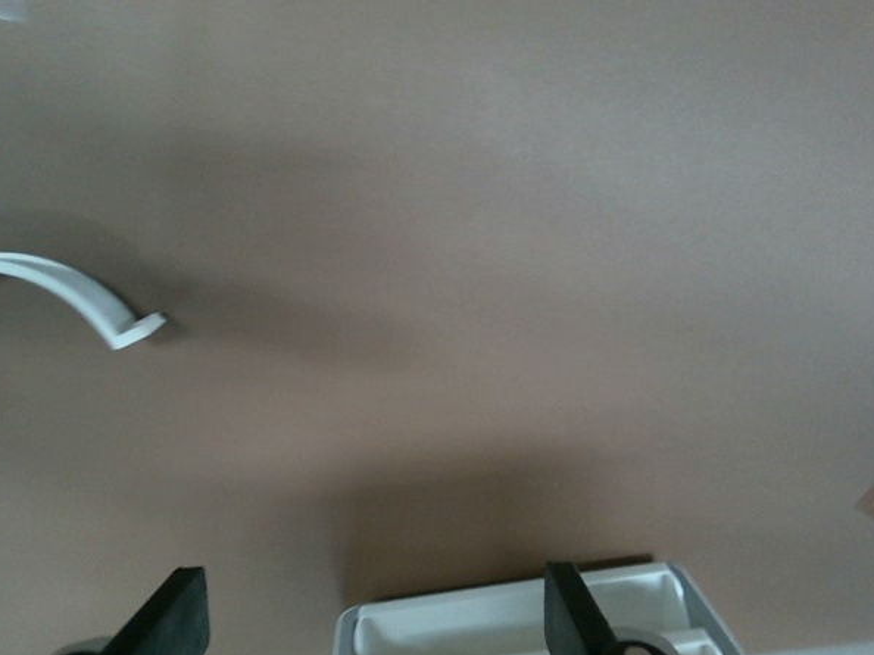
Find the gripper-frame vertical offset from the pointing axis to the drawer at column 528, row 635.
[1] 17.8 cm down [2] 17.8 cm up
[1]
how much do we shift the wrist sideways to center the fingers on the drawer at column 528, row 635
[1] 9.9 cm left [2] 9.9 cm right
[2]
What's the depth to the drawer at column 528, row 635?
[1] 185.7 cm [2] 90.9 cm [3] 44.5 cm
[3]
